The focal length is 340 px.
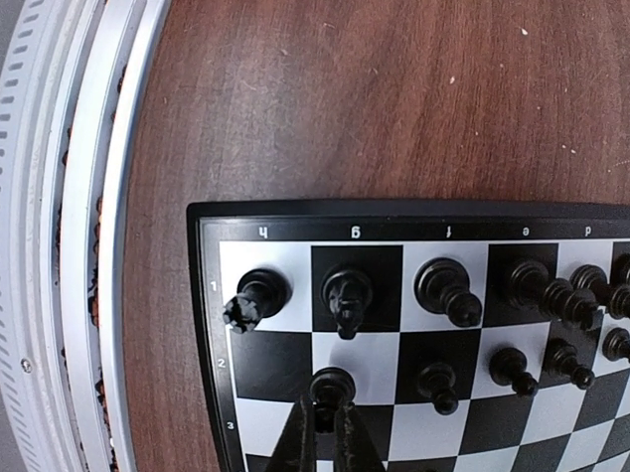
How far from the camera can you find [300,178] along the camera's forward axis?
129 mm

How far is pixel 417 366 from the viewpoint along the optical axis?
11.5 cm

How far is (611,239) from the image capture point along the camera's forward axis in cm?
10.2

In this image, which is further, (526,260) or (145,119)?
(145,119)

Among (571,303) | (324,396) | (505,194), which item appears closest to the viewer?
(571,303)

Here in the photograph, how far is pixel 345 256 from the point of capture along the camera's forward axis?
4.48 inches

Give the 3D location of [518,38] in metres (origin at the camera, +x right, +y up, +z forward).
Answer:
(0.090, 0.088, 0.113)

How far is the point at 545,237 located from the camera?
10.6 centimetres

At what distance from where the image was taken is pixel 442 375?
10.7cm

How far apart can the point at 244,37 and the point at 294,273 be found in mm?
101

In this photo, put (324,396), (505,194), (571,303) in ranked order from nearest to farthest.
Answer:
1. (571,303)
2. (324,396)
3. (505,194)

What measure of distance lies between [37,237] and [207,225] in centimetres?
11.8

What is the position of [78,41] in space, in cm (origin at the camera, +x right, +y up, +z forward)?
(-12.9, 10.5, 13.1)

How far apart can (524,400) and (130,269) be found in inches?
7.28

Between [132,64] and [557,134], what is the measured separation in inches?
7.76

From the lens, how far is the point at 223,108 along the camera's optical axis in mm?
129

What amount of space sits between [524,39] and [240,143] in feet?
0.441

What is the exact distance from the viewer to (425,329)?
11.4cm

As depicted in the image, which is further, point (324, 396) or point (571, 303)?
point (324, 396)

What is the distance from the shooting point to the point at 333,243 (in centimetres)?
11.4

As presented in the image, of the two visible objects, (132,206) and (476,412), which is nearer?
(476,412)

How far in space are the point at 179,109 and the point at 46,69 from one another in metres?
0.102

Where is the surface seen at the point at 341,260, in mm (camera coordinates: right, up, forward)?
(9, -8, 114)
